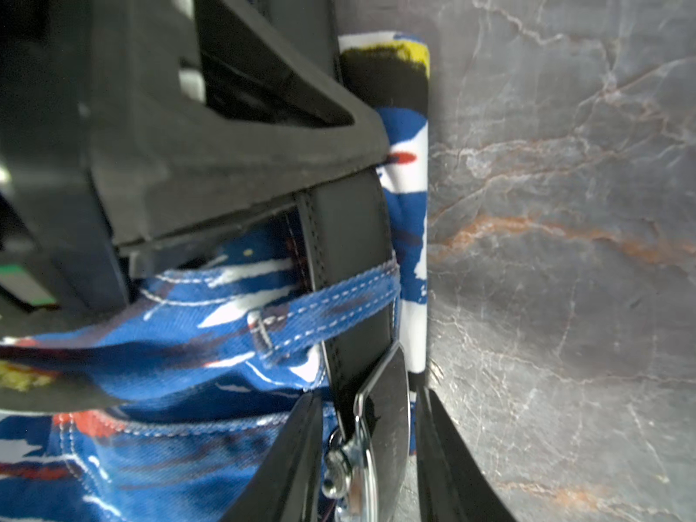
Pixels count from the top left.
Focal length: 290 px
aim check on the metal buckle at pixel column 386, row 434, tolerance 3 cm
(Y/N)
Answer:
Y
